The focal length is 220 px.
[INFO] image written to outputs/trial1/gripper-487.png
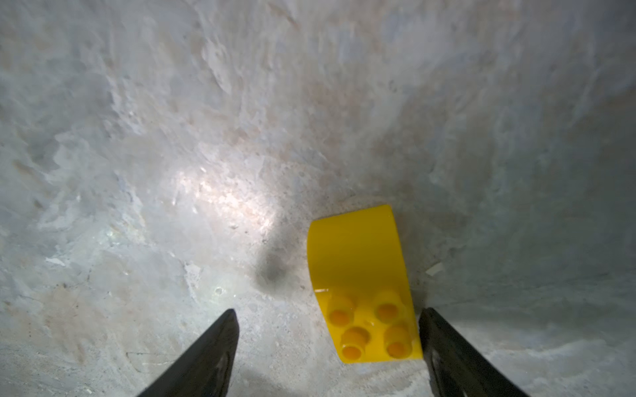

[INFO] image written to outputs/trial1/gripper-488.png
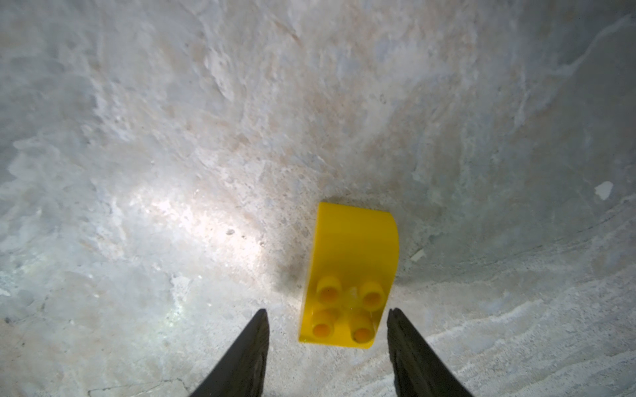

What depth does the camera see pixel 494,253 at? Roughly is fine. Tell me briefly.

Its depth is about 11 cm.

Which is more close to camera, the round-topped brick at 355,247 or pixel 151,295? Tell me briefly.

Looks like the round-topped brick at 355,247.

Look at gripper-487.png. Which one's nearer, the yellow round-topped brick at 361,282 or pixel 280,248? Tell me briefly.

The yellow round-topped brick at 361,282.

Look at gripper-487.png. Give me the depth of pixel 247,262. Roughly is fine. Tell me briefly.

Somewhere near 10 cm.

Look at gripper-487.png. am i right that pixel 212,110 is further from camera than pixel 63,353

Nope

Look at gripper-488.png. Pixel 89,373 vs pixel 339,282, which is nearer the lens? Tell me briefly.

The nearer one is pixel 339,282.

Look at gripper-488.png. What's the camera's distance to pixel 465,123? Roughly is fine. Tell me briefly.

Pixel 465,123 sits about 9 cm away.

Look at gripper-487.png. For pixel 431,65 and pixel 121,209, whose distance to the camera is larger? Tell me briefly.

Pixel 121,209.

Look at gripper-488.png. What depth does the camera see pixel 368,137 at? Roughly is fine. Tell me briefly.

Close to 9 cm.

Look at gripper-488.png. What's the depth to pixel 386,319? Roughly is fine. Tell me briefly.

Its depth is about 12 cm.

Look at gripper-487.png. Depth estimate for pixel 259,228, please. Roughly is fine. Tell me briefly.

About 10 cm from the camera.

